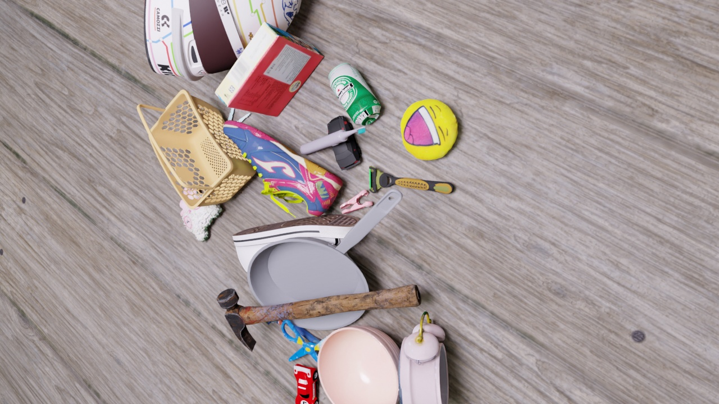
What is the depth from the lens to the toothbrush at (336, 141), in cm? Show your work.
Edge pixels: (300, 152), (364, 127)
Physical size across the line of sight ≈ 11.1 cm
Apparent size = √((364 − 300)² + (152 − 127)²) = 69 px
Focal length ≈ 520 px
Depth = focal length × physical size / apparent size = 520 × 11.1 / 69 = 83.7 cm
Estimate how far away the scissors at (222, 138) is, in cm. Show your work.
Edge pixels: (199, 104), (246, 160)
Physical size across the line of sight ≈ 14.0 cm
Apparent size = √((246 − 199)² + (160 − 104)²) = 73 px
Depth = focal length × physical size / apparent size = 520 × 14.0 / 73 = 99.7 cm
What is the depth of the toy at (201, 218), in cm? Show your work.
Edge pixels: (180, 212), (222, 212)
Physical size across the line of sight ≈ 8.2 cm
Apparent size = 222 − 180 = 42 px
Depth = focal length × physical size / apparent size = 520 × 8.2 / 42 = 101.5 cm
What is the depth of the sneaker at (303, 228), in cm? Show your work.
Edge pixels: (236, 253), (358, 218)
Physical size across the line of sight ≈ 21.7 cm
Apparent size = √((358 − 236)² + (253 − 218)²) = 127 px
Depth = focal length × physical size / apparent size = 520 × 21.7 / 127 = 88.9 cm
